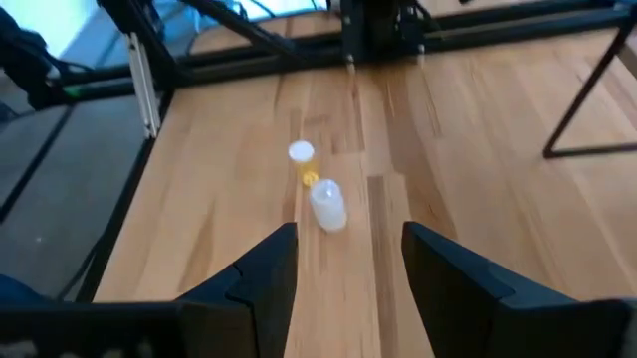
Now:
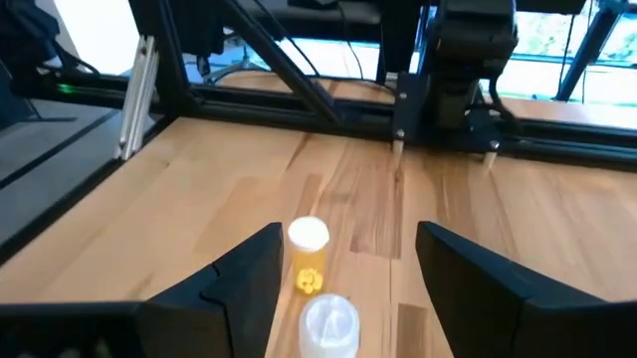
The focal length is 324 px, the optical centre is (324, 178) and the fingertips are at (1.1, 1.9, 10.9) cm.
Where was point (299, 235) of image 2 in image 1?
[296, 153]
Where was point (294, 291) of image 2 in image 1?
[302, 187]
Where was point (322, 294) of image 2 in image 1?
[319, 182]
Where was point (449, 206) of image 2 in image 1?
[393, 106]
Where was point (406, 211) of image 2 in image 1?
[364, 117]
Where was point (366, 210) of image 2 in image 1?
[336, 123]
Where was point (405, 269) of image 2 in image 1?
[369, 155]
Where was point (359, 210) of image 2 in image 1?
[332, 125]
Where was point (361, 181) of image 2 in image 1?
[329, 103]
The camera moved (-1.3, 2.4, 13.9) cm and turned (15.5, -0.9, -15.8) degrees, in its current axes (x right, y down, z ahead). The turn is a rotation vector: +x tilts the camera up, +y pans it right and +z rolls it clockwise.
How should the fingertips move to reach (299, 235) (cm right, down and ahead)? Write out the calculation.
In image 1: (296, 153)
Lens distortion: small
With the camera's turn undone = (296, 153) rotated by (-15.5, 0.9, 15.8) degrees = (297, 234)
Parallax in x = 297 - 299 = -2 px, too small to triangulate
Depth by eye ~ 21.2 cm
Right of the camera = (x - centre x) * depth / focal length = (299 - 324) * 21.2 / 324 = -1.6 cm
Down from the camera = (y - centre y) * depth / focal length = (235 - 178) * 21.2 / 324 = 3.7 cm
Offset = (right, down, depth) - fingertips = (-1.6, 3.7, 21.2) - (1.1, 1.9, 10.9) = (-2.7, 1.8, 10.3) cm
Between the fingers? no
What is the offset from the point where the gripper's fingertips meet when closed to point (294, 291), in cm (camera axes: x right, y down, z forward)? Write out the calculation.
In image 1: (302, 187)
Lens distortion: small
With the camera's turn undone = (302, 187) rotated by (-15.5, 0.9, 15.8) degrees = (292, 270)
Parallax in y = 270 - 291 = -21 px
Pixels from centre = 270 - 178 = 92 px
Depth = (focal length * move down - pixels from centre * move ahead) / parallax = (324 * 2.4 - 92 * 13.9) / (-21) = (777.6 - 1278.8) / (-21) = -501.2 / (-21) = 23.9 cm
Right of the camera = (x - centre x) * depth / focal length = (294 - 324) * 23.9 / 324 = -2.2 cm
Down from the camera = (y - centre y) * depth / focal length = (291 - 178) * 23.9 / 324 = 8.3 cm
Offset = (right, down, depth) - fingertips = (-2.2, 8.3, 23.9) - (1.1, 1.9, 10.9) = (-3.3, 6.4, 13.0) cm
Between the fingers? no
